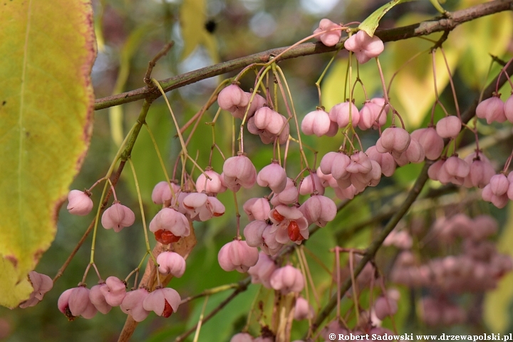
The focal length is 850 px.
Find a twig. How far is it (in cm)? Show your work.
Pixel: (91, 224)
Edge pixels: (54, 283), (124, 162)
Size in pixels = √((124 - 54)² + (283 - 162)²) = 140 px
Real size ≈ 4.3 cm
Depth = focal length · real size / size in pixels = 850 · 4.3 / 140 = 26.1 cm
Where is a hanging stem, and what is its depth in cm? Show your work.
Pixel: (142, 213)
Edge pixels: (130, 159), (157, 277)
Size in pixels = √((157 - 130)² + (277 - 159)²) = 121 px
Real size ≈ 3.7 cm
Depth = focal length · real size / size in pixels = 850 · 3.7 / 121 = 26.0 cm
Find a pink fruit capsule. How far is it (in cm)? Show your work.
Pixel: (364, 46)
Edge pixels: (344, 42), (382, 50)
Size in pixels = √((382 - 344)² + (50 - 42)²) = 39 px
Real size ≈ 1.2 cm
Depth = focal length · real size / size in pixels = 850 · 1.2 / 39 = 26.2 cm
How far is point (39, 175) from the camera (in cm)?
19.9
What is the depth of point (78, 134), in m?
0.202
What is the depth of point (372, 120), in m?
0.276
